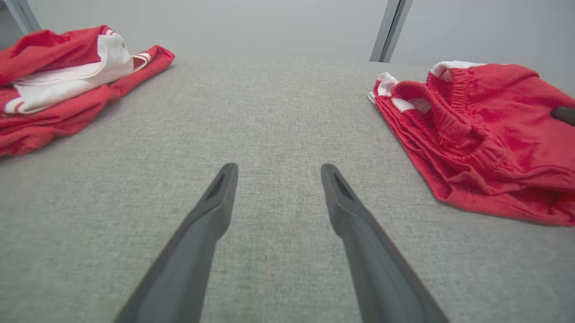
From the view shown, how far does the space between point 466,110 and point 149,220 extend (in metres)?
0.26

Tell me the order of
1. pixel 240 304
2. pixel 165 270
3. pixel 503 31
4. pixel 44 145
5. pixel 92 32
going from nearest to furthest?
pixel 165 270 < pixel 240 304 < pixel 44 145 < pixel 92 32 < pixel 503 31

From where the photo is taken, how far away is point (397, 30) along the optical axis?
1.982 feet

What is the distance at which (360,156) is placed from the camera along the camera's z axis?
0.599 feet

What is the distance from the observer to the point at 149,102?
231 millimetres

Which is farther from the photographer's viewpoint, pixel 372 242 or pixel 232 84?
pixel 232 84

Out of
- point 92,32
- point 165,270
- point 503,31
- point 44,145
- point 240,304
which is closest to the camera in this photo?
point 165,270

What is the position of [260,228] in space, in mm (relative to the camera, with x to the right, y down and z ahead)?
(-16, 46, 138)

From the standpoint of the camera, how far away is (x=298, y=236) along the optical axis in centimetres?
13.6

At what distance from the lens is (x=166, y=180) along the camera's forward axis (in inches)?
6.30

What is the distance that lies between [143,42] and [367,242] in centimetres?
80.3

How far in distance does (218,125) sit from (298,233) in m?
0.12

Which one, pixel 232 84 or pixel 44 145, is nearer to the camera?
pixel 44 145

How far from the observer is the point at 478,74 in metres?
0.19

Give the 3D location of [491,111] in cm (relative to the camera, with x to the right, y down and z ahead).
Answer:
(17.6, -3.9, 18.2)

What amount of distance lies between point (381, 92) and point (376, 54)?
0.50 meters

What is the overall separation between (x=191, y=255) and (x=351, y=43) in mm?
695

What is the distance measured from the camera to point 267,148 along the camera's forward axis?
18.6 centimetres

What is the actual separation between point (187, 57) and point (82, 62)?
13.2 centimetres

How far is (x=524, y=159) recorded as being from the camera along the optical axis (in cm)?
15.1

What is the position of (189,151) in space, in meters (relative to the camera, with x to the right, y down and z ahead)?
(-0.080, -0.004, 0.181)

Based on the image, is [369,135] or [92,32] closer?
[369,135]

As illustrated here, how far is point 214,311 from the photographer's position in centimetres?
10.8
